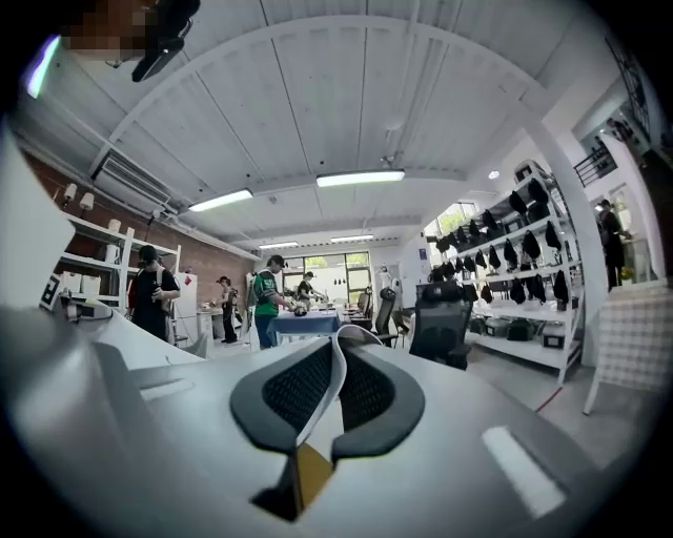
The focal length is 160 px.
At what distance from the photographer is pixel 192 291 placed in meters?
2.57

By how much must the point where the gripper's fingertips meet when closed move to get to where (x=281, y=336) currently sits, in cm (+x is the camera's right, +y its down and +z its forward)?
(-65.0, 84.4, 168.4)

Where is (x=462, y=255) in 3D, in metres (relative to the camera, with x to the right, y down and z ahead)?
(1.868, -0.116, 1.963)

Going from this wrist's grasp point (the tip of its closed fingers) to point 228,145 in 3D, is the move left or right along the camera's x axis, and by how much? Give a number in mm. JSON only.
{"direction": "left", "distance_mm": 1332}

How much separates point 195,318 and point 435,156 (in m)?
5.24

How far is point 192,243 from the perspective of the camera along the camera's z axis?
3.21 m

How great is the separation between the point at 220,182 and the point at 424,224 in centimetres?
473.9

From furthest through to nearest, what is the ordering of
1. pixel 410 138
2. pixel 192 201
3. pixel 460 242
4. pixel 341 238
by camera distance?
pixel 341 238 → pixel 192 201 → pixel 460 242 → pixel 410 138

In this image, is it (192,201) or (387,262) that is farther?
(387,262)

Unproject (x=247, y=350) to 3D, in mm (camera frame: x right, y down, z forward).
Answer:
(-1746, 1739, 2712)

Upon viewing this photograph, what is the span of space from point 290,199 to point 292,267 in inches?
104.95

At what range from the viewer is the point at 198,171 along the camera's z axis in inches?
68.85

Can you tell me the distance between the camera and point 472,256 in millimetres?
1773

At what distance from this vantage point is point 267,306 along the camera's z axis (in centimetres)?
187.4

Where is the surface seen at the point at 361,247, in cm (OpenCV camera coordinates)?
(88.6, -55.3, 527.9)

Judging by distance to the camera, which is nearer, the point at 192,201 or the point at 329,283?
the point at 192,201

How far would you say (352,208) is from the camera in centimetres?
347.2

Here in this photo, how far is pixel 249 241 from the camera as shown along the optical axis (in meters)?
4.39

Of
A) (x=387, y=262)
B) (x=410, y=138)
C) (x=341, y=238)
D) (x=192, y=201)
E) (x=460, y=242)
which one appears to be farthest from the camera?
(x=387, y=262)

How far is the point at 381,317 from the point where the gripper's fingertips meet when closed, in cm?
206.7

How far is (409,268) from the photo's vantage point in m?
5.32

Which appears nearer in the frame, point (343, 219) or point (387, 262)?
point (343, 219)

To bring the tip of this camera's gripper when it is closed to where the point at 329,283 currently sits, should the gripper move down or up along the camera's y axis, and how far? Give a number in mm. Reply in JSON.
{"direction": "down", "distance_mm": 572}

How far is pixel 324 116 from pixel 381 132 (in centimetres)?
71.9

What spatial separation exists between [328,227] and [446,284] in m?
3.37

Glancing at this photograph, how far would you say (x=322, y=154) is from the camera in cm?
192.2

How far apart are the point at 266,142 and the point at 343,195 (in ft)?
5.60
